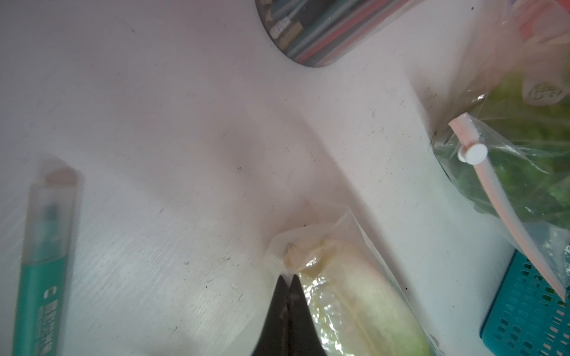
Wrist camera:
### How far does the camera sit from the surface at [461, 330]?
28.2 cm

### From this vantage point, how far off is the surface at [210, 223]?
13.6 cm

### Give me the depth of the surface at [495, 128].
16.8 cm

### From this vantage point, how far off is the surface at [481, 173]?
16.3 cm

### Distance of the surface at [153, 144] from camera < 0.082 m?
no

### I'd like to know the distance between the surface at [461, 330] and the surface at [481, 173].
25.6 cm

